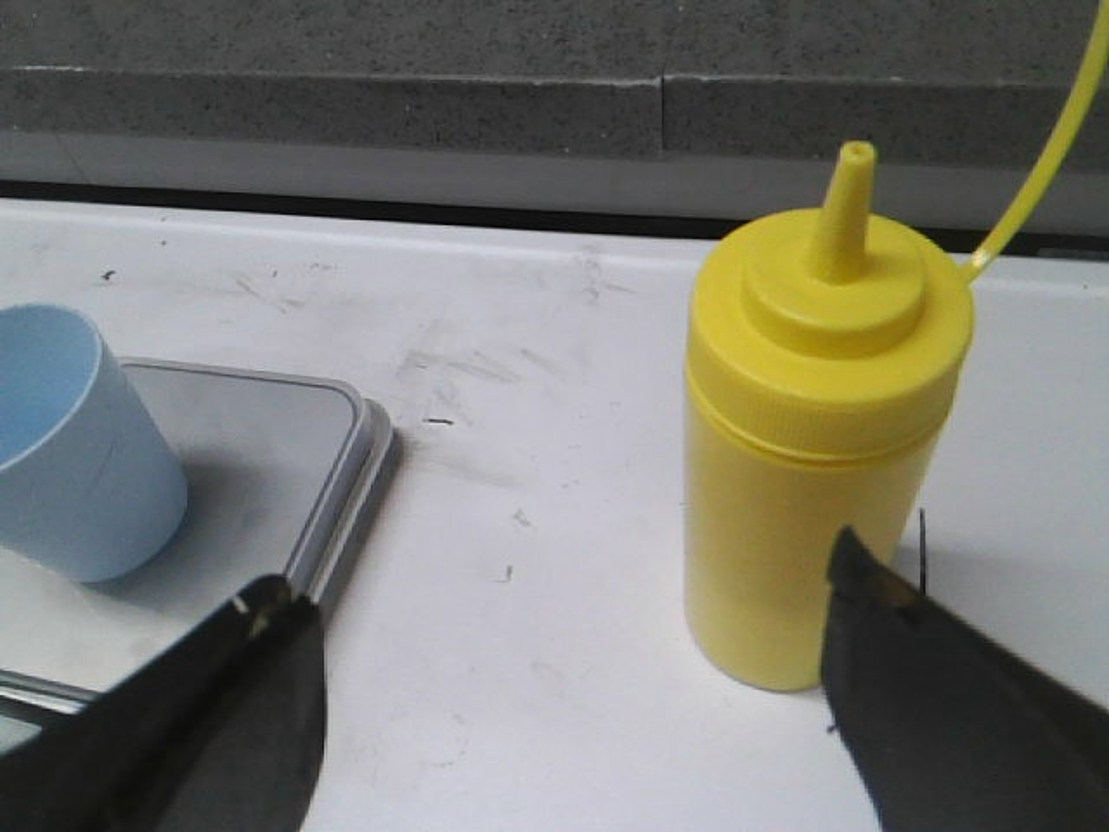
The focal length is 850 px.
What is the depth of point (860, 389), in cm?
17.5
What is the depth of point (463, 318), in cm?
43.5
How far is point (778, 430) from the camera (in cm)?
18.4
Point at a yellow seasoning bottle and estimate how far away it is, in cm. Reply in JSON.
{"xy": [834, 316], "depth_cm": 17.5}
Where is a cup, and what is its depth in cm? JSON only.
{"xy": [94, 493], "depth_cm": 27.7}
